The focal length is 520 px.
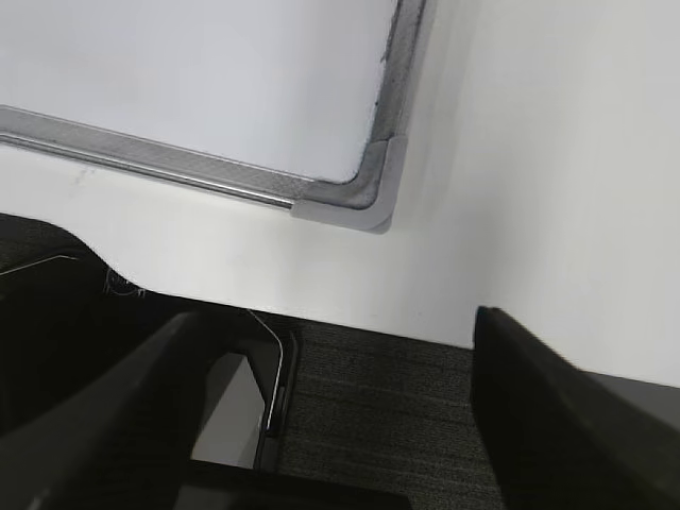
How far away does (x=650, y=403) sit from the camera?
26.4 cm

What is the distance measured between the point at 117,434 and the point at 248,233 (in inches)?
7.32

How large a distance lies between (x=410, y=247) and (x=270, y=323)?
0.844m

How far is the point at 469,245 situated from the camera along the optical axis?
0.260m

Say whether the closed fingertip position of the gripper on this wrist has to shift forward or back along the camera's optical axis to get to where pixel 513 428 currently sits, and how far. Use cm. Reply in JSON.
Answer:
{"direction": "back", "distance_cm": 2.3}

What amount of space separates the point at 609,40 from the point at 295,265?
190mm

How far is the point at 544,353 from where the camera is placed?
0.097 meters

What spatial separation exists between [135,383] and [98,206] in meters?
0.195

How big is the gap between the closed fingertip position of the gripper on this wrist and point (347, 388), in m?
1.026

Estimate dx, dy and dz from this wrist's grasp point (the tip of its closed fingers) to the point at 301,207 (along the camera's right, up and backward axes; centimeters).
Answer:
(-1.8, 3.9, -12.1)

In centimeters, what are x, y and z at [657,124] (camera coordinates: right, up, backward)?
(15.5, 5.5, -25.9)

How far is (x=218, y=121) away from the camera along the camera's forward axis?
252 mm

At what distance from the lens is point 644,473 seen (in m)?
0.063

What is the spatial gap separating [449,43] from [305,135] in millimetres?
84

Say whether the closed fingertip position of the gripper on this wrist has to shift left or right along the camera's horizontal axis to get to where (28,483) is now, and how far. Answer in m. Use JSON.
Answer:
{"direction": "left", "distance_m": 0.035}

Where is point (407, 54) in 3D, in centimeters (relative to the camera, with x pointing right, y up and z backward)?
(3.1, 8.6, -24.8)

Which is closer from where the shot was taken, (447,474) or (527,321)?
(527,321)

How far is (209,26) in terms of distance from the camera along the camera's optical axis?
0.825 ft

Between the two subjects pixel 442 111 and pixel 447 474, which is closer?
pixel 442 111

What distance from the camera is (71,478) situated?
0.205ft

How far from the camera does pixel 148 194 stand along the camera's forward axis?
25.7cm

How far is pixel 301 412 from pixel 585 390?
108.1 centimetres

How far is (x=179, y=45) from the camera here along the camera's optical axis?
252 mm

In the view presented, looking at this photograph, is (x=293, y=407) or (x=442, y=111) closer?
(x=442, y=111)

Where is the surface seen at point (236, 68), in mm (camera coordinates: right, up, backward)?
(-51, 81, -252)
